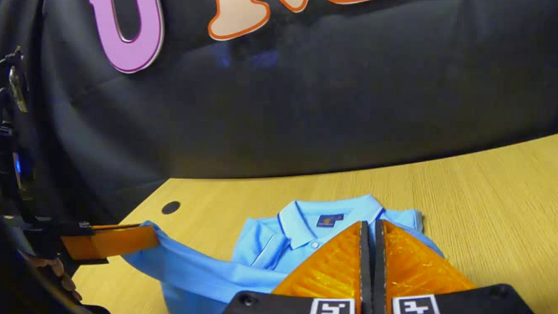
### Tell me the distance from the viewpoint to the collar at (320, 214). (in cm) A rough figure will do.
about 43 cm

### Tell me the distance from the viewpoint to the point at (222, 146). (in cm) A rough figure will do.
about 56 cm

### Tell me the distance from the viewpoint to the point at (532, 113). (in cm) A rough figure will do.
about 32 cm

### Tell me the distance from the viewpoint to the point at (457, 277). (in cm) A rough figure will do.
about 8 cm

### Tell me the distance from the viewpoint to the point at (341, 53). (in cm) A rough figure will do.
about 37 cm

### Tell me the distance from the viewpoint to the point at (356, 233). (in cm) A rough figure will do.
about 13 cm

